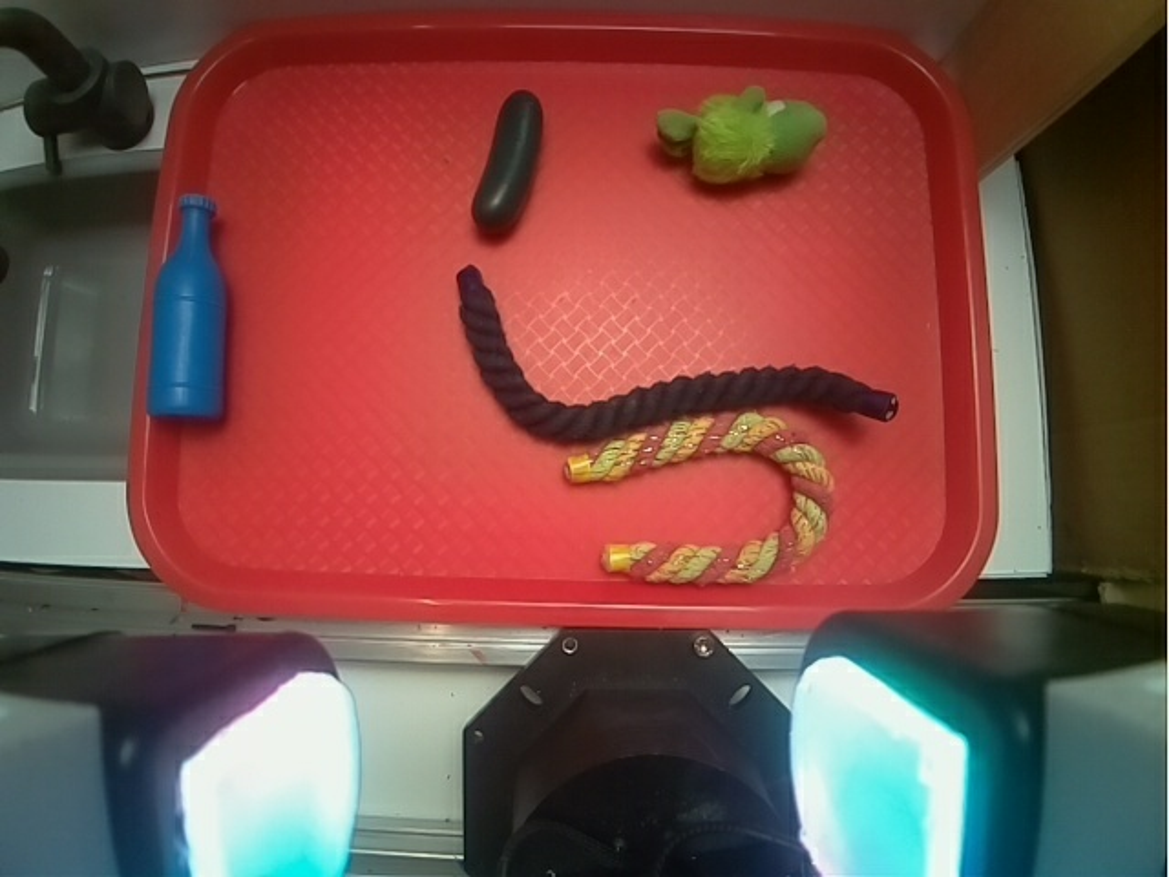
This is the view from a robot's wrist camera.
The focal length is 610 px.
1. Discarding the one that sits higher in the picture, which of the blue bottle at 189,309 or the plastic pickle at 506,163 is kept?
the blue bottle
2. If the image is rotated 180 degrees, which side of the blue bottle at 189,309 does the plastic pickle at 506,163 end up on: left or right?
left
3. Cropping steadily from the left border, which object starts losing pixels first: the plastic pickle at 506,163 or the blue bottle at 189,309?
the blue bottle
